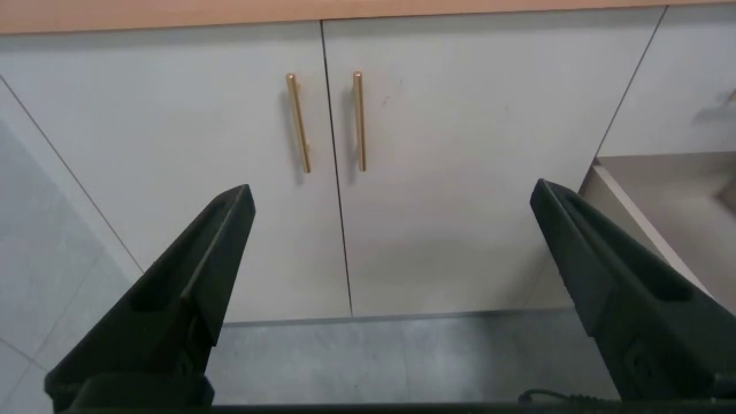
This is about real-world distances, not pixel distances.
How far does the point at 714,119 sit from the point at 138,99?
809 mm

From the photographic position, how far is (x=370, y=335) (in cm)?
93.8

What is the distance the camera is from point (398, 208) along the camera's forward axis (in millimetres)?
632

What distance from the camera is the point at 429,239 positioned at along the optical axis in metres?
0.69

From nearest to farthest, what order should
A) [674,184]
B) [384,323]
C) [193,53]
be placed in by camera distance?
[193,53] < [674,184] < [384,323]

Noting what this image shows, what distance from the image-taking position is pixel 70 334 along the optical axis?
0.60m

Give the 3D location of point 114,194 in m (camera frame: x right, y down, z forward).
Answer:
(-0.404, -0.024, 0.590)

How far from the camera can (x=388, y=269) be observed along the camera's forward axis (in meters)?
0.75

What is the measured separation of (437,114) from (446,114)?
0.01 m

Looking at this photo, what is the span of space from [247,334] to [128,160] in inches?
21.93

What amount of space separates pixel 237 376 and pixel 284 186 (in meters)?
0.55

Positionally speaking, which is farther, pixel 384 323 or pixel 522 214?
pixel 384 323

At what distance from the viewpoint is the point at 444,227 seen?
669mm

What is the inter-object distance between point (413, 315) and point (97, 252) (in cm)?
70.5

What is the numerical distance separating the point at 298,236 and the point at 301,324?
15.16 inches

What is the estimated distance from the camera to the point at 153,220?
24.76 inches

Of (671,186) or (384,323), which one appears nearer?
(671,186)

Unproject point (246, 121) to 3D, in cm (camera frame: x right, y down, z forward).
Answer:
(-16.4, -12.1, 50.7)

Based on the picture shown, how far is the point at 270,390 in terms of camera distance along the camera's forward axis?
0.85 m

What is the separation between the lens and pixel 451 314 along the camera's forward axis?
0.97 m

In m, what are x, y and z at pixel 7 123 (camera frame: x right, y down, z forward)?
(-0.479, -0.115, 0.490)

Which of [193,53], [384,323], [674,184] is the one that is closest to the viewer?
[193,53]

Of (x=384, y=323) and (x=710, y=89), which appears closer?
(x=710, y=89)
